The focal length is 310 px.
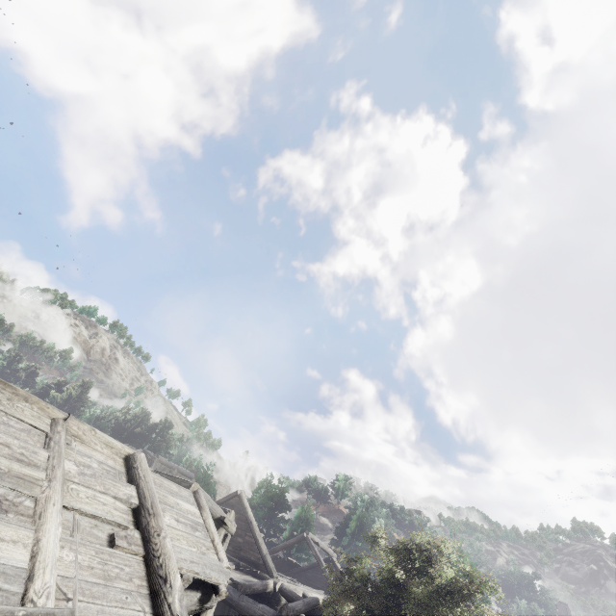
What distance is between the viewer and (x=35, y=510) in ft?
15.6

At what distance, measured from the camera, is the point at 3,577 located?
12.1 feet

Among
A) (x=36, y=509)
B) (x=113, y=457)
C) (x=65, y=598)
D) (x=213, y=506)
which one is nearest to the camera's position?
(x=65, y=598)

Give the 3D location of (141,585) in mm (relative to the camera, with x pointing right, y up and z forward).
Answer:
(-2766, -4599, 5102)

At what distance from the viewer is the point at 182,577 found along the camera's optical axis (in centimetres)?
620

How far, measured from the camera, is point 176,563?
5652 millimetres

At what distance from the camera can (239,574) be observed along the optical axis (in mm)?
15172

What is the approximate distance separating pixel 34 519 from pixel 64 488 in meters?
0.90

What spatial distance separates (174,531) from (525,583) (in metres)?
91.8

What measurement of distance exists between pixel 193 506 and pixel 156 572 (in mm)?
3477

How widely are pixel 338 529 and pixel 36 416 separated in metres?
46.2

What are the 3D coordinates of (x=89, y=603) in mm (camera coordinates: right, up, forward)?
(-2994, -4046, 4211)

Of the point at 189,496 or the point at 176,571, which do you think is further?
the point at 189,496

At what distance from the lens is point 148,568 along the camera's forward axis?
547cm

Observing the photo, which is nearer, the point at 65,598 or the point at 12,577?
the point at 12,577

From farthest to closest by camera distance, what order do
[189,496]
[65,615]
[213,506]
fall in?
[213,506] → [189,496] → [65,615]

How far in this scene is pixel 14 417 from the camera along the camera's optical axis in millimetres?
5988

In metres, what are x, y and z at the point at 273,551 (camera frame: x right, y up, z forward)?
(-2.75, -19.54, 24.77)

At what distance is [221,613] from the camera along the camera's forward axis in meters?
15.1

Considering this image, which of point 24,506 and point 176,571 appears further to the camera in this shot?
point 176,571

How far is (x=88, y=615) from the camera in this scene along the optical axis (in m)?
4.08

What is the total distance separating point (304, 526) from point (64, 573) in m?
36.5

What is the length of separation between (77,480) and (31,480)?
2.92 ft
